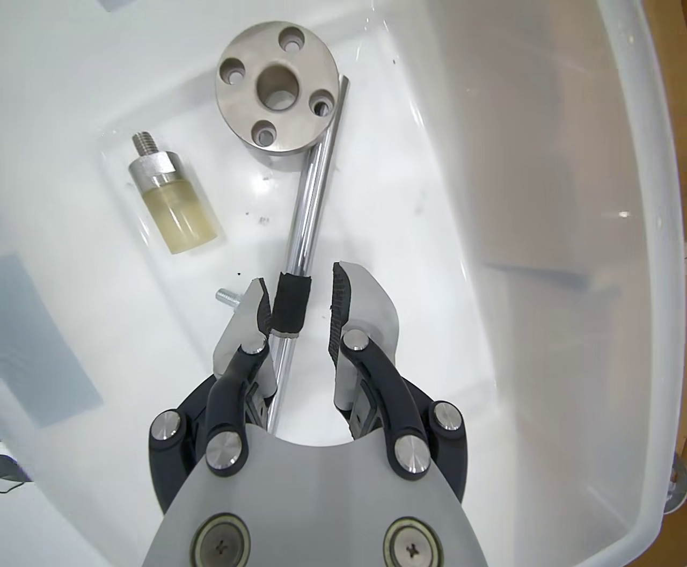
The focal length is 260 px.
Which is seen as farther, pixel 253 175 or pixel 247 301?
pixel 253 175

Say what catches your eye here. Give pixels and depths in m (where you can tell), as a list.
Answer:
- small threaded stud [228, 298]: 0.156 m
- clear plastic bin [634, 269]
- chrome rod [313, 188]: 0.140 m

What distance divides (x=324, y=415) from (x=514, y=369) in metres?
0.145

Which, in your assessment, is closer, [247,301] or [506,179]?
[247,301]

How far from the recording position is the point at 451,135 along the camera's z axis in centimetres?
14.7

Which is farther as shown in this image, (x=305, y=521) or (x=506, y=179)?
(x=506, y=179)

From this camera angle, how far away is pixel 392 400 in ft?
0.227

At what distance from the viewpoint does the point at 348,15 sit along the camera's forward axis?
0.131 meters

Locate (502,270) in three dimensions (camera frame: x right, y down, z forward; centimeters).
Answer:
(11.6, -0.2, 16.5)

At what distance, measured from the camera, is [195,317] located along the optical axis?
0.158m

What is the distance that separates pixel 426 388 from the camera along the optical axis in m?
0.179

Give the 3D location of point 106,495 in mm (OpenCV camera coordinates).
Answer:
(-168, 170, 180)

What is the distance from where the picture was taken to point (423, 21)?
0.134 m

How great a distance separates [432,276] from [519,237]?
0.059 metres

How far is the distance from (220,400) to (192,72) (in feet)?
0.532

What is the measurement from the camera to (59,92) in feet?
0.420

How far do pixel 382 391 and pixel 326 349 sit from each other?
98 mm

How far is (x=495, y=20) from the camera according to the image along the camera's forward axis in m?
0.114
